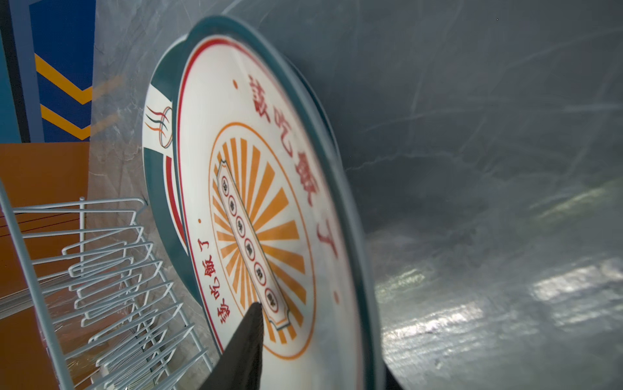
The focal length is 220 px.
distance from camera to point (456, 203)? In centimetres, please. 9.6 cm
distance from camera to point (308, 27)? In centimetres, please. 12.0 cm
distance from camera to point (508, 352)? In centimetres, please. 9.5 cm
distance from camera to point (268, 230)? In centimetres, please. 10.6 cm
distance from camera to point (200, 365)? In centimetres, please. 29.8 cm
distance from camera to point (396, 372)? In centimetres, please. 12.8 cm
